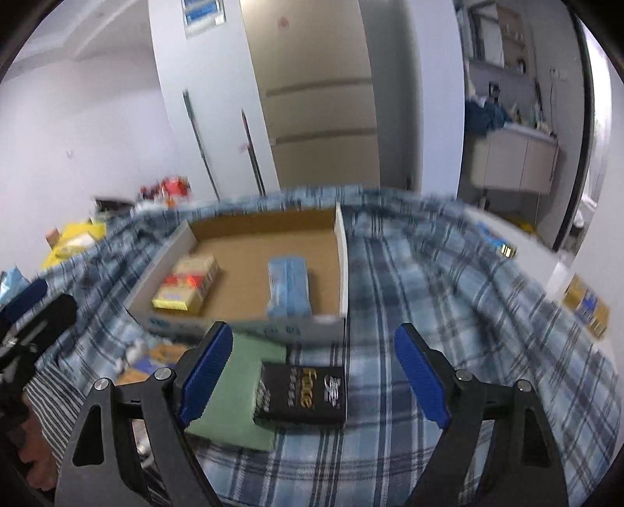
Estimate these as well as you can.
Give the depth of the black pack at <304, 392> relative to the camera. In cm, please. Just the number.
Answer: 14.6
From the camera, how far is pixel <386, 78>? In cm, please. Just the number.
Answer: 113.7
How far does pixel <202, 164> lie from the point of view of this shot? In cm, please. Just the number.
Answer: 165.7
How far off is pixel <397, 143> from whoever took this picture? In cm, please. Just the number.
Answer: 140.5
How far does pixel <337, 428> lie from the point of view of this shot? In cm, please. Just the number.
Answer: 14.5
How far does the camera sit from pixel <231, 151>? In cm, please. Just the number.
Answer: 158.0
